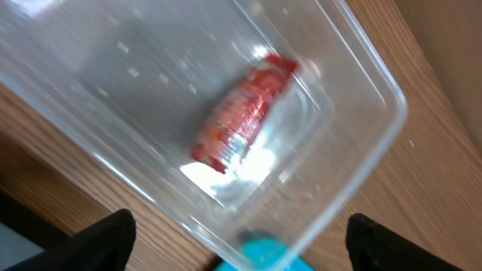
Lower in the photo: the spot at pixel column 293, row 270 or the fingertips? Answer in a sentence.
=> The spot at pixel column 293, row 270 is lower in the photo.
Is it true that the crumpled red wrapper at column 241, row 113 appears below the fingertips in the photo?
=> No.
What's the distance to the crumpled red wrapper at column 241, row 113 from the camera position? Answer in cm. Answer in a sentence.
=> The camera is 21.2 centimeters from the crumpled red wrapper at column 241, row 113.
